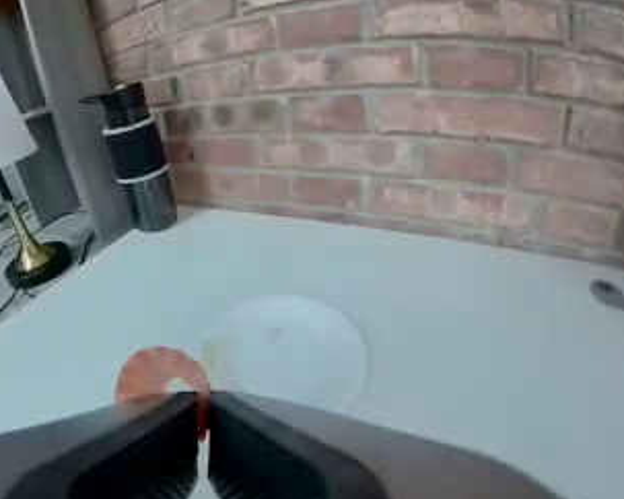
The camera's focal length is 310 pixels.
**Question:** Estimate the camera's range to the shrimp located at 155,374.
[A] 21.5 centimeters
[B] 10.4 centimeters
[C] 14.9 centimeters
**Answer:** [B]

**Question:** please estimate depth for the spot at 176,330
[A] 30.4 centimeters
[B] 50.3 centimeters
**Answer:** [A]

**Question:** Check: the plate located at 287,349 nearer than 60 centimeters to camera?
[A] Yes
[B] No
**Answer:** [A]

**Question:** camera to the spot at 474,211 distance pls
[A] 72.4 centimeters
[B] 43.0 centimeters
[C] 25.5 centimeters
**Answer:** [B]

